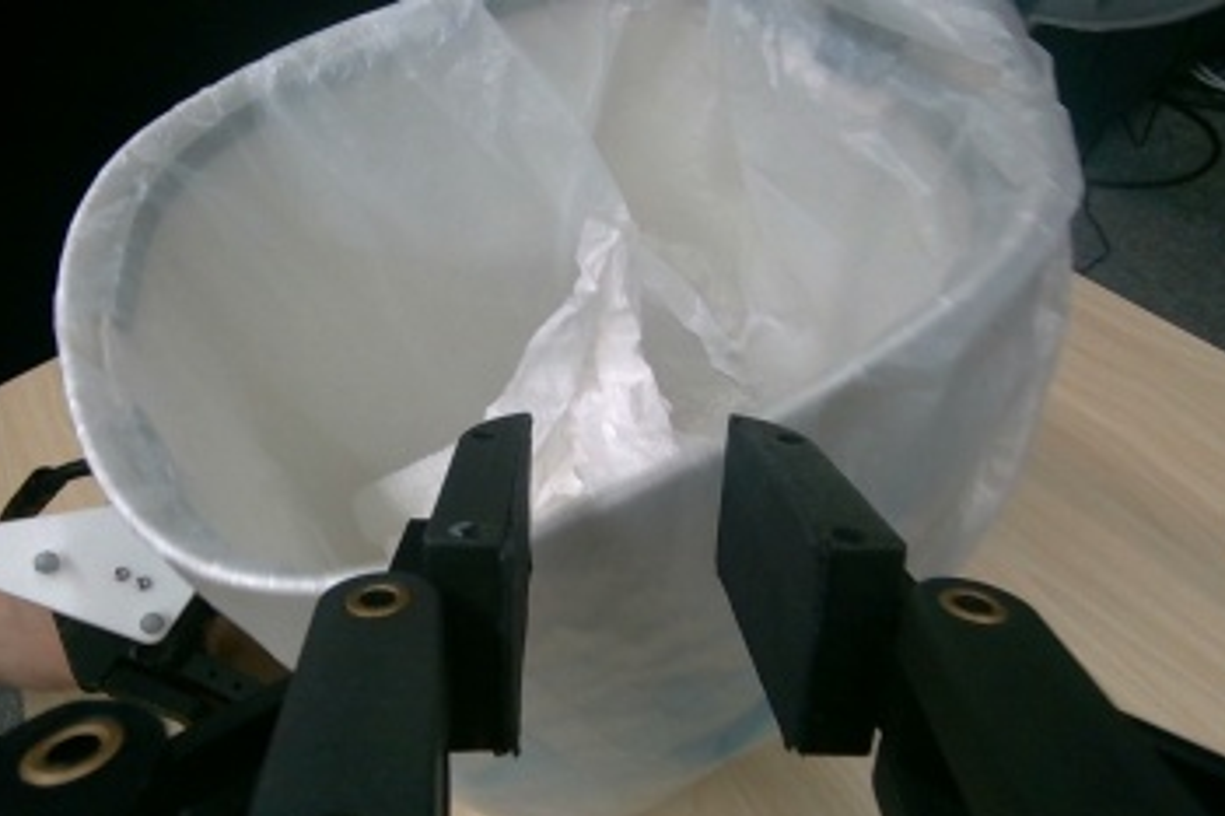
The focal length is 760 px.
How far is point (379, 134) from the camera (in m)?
0.23
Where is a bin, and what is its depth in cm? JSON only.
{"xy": [684, 201], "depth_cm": 27.1}
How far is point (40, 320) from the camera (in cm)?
117.8
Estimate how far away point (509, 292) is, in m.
0.27
